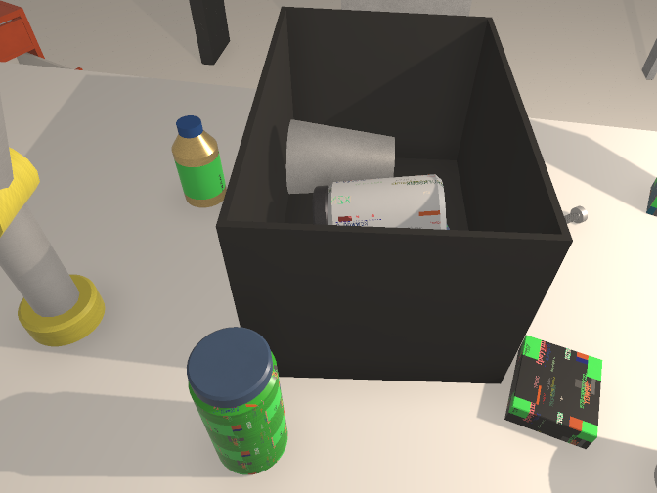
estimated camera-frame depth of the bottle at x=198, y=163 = 0.653 m
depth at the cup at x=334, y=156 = 0.530 m
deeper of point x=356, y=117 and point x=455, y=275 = point x=356, y=117
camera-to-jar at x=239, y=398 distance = 0.361 m
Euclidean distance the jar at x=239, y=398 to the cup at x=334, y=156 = 0.271 m
